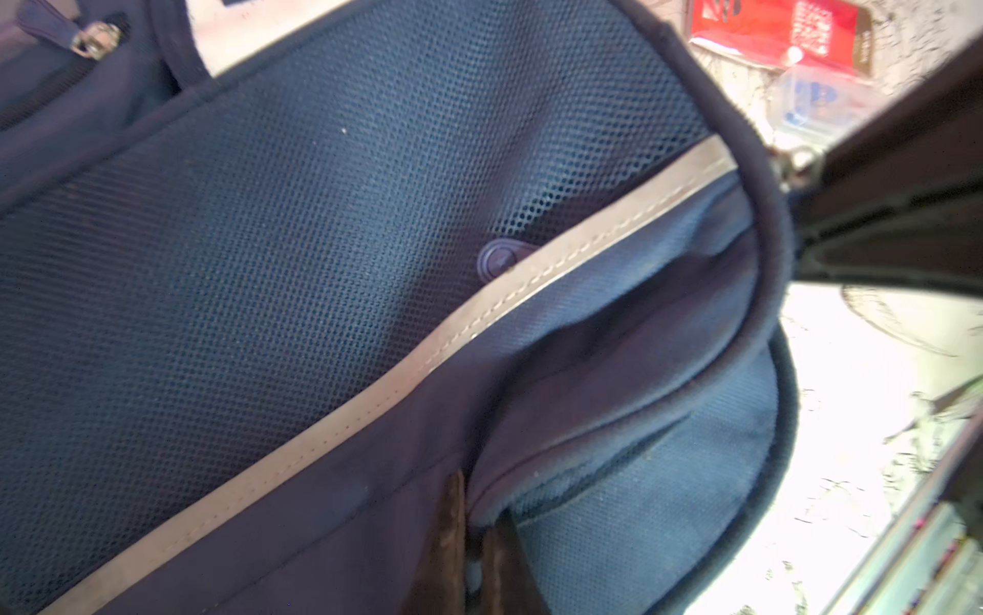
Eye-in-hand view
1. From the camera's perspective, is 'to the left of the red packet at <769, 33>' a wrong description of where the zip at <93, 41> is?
No.
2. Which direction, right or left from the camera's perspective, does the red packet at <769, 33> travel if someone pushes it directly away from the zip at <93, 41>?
Right.
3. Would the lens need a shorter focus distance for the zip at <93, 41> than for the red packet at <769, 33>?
Yes.
